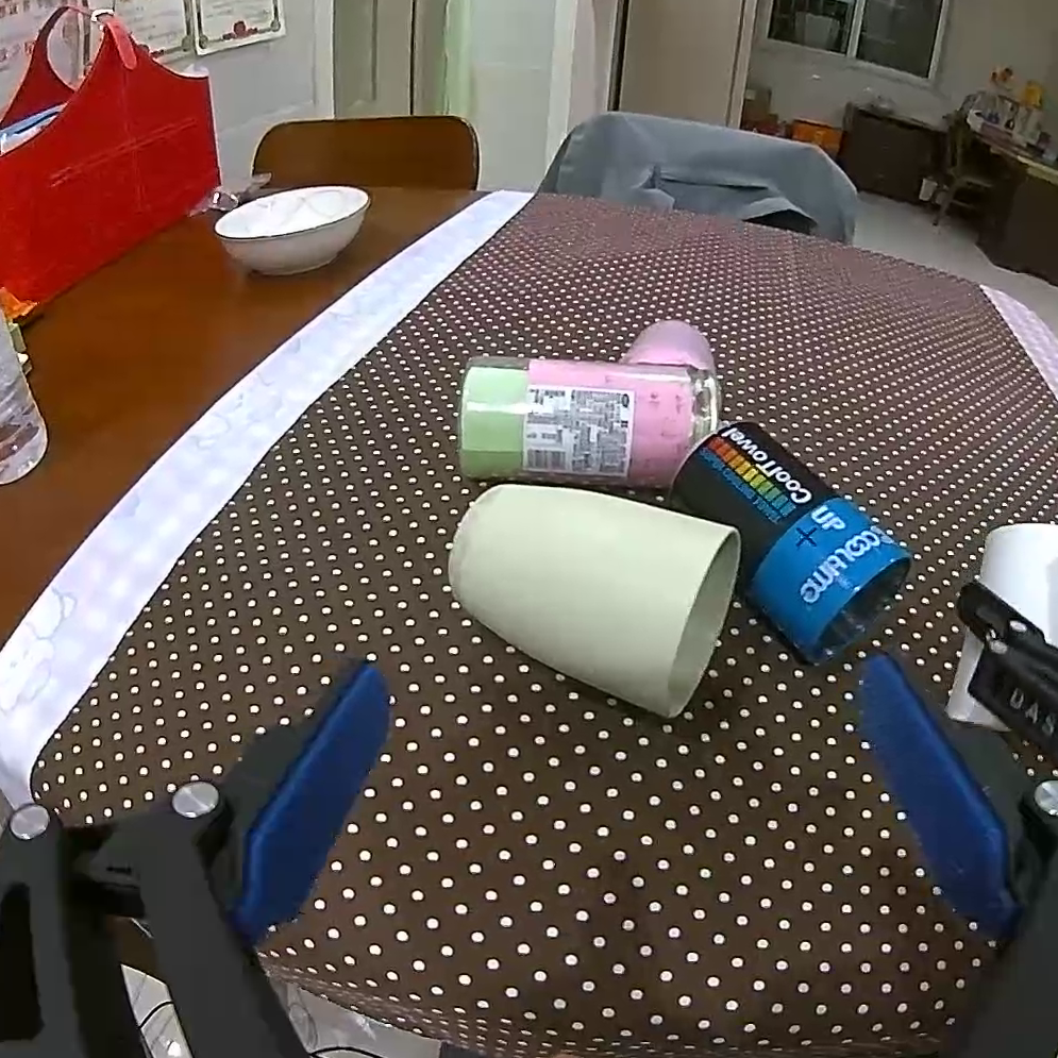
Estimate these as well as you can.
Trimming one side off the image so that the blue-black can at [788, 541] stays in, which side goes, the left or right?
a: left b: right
a
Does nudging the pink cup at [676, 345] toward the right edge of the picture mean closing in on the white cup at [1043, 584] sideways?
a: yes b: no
a
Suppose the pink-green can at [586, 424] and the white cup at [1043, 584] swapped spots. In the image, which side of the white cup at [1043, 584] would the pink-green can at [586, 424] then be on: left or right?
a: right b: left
a
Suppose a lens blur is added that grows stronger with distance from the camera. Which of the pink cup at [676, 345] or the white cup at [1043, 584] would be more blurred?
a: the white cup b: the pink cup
b
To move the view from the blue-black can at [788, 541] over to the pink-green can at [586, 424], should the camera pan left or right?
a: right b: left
b
